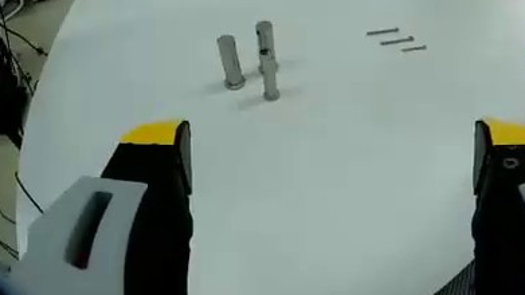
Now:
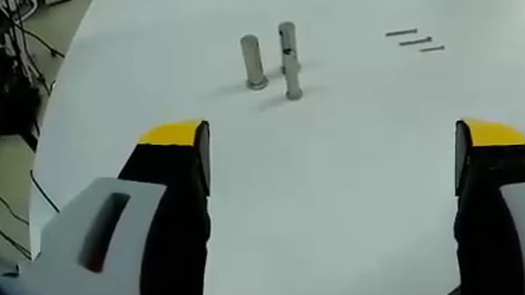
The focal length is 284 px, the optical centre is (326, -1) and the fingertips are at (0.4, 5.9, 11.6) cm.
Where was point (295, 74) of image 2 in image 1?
[273, 74]
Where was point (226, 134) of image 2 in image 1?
[207, 133]
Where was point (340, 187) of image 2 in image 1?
[321, 189]
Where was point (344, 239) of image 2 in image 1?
[327, 242]
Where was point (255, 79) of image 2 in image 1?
[233, 79]
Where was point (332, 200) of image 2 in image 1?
[313, 202]
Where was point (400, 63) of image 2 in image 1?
[381, 63]
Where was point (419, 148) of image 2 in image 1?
[402, 150]
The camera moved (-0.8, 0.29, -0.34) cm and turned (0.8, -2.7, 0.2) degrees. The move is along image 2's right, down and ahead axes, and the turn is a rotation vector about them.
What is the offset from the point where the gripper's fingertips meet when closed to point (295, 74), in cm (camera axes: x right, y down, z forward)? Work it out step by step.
In image 1: (273, 74)
Lens distortion: small
Without the rotation = (273, 74) rotated by (-0.8, 2.7, -0.2) degrees = (287, 78)
Shift in x = 287 - 295 = -8 px, too small to triangulate
Estimated depth: about 30.7 cm
Right of the camera: about -3.5 cm
Down from the camera: about 8.3 cm
From the fingertips = (right, down, depth) - fingertips = (-3.5, 8.3, 30.7) - (0.4, 5.9, 11.6) = (-3.9, 2.4, 19.1) cm
Between the fingers? no
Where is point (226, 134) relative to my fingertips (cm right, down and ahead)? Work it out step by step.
In image 1: (207, 133)
Lens distortion: too large to triangulate
Estimated depth: about 25.2 cm
Right of the camera: about -10.2 cm
Down from the camera: about 13.7 cm
From the fingertips = (right, down, depth) - fingertips = (-10.2, 13.7, 25.2) - (0.4, 5.9, 11.6) = (-10.6, 7.8, 13.6) cm
Between the fingers? no
